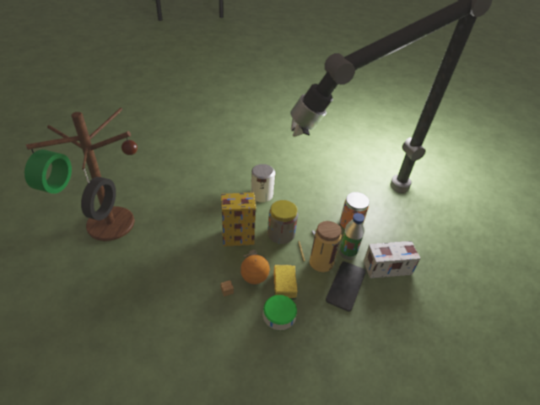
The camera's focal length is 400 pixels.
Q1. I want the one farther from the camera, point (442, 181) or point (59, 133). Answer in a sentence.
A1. Point (442, 181) is the farther one.

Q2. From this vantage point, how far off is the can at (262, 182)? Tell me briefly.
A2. 126 centimeters.

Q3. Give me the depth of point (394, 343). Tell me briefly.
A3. 99 centimeters or so.

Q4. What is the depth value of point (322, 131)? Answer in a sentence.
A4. Its depth is about 166 centimeters.

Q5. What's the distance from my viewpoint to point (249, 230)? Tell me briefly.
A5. Looks like 115 centimeters.

